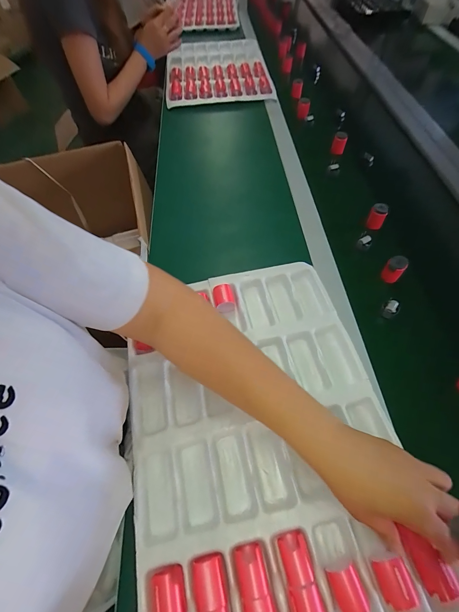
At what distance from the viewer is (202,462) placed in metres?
0.362

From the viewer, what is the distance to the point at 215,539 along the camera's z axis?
0.306 m

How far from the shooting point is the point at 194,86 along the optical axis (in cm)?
85.4

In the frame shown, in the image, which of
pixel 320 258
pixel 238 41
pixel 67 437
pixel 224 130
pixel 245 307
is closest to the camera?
pixel 67 437

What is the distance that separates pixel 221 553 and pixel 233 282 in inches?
13.76

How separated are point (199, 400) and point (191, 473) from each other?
86mm

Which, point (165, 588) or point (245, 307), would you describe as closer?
point (165, 588)

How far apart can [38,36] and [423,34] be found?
1327 mm

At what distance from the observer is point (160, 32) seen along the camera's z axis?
2.674 ft

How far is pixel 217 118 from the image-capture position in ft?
2.567

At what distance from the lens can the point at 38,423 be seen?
0.190 metres

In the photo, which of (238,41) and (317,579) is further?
(238,41)

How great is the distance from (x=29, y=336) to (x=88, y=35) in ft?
2.928

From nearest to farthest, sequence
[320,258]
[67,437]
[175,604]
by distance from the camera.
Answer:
[67,437] < [175,604] < [320,258]

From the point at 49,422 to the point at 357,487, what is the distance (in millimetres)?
259

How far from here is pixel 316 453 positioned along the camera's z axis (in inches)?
10.53

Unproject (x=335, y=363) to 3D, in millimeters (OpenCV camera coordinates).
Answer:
(149, 81, 405)

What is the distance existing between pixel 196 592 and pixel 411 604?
20.1 cm

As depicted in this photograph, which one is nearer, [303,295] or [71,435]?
[71,435]

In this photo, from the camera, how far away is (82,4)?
0.693 metres

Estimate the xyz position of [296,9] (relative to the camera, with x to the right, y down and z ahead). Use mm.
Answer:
(391, -1726, 1678)

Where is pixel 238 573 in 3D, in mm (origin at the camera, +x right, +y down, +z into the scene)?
(9, 271, 292)

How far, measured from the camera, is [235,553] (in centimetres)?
30.0
